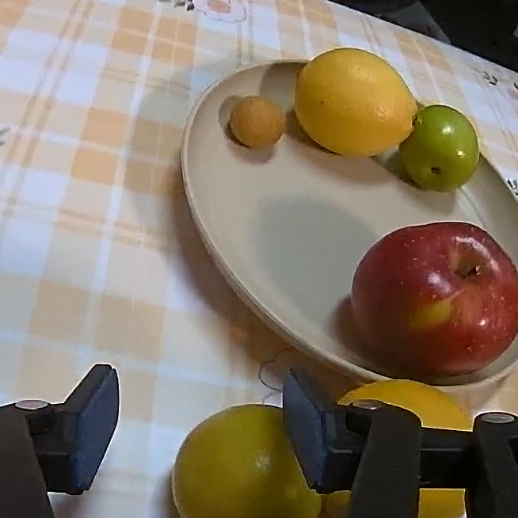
So which one is bigger in real life, the small brown fruit at (256, 123) or the yellow lemon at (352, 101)? -> the yellow lemon
In this photo, would you say the beige plate at (287, 219) is down or up from the yellow lemon? -> down
The small brown fruit at (256, 123) is where the yellow lemon has to end up. Which way does it move, left or right? -> left
